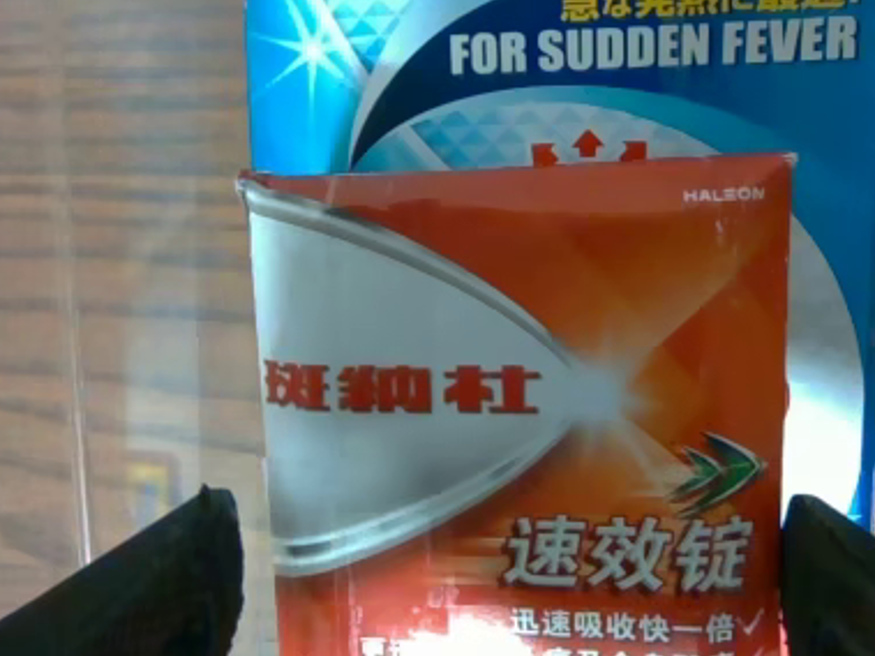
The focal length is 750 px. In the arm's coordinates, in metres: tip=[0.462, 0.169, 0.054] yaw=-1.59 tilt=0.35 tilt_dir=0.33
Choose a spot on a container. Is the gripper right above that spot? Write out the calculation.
Container: at (19, 389)
Spot straight below the gripper: (506, 553)
Offset right in the picture ≈ -0.123 m
Offset up in the picture ≈ 0.001 m
Picture right, in the arm's axes = (cos(yaw), sin(yaw)) = (cos(-1.59), sin(-1.59)) = (-0.019, -1.000)
Picture up, in the arm's axes = (-sin(yaw), cos(yaw)) = (1.000, -0.019)
Move = offset right × picture right + offset up × picture up = -0.123 × (-0.019, -1.000) + 0.001 × (1.000, -0.019) = (0.003, 0.123) m
Target = tip + move = (0.462, 0.169) + (0.003, 0.123) = (0.465, 0.292) m
Distance to move = √(0.003² + 0.123²) = 0.123 m
Lined up (within 0.02 m)? 0.123 ≥ 0.02, so no
